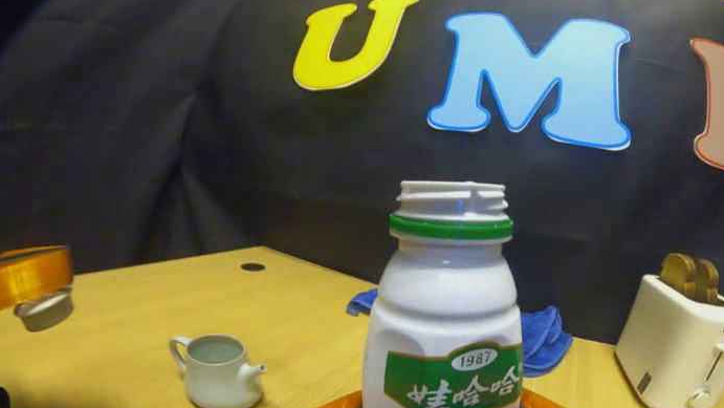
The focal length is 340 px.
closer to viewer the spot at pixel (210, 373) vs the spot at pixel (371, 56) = The spot at pixel (210, 373).
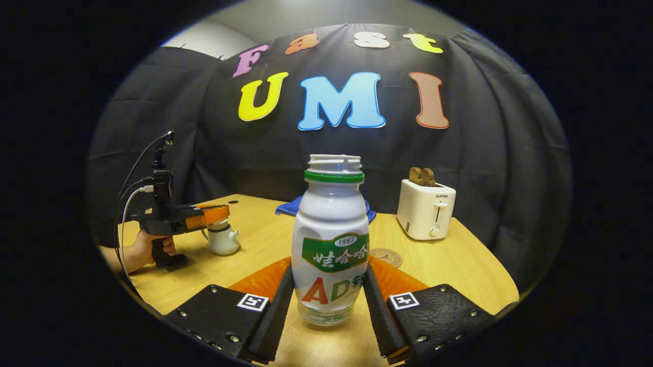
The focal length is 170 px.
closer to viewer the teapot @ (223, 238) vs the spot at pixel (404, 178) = The teapot @ (223, 238).
